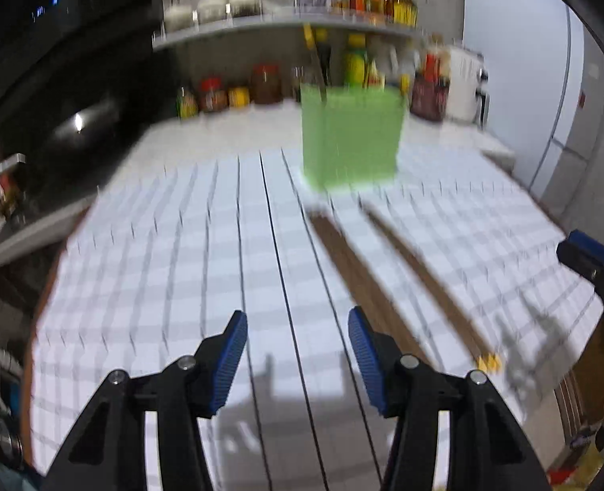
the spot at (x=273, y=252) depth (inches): 10.4
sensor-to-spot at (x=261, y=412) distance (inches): 6.1
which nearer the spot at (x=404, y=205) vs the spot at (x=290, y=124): spot at (x=404, y=205)
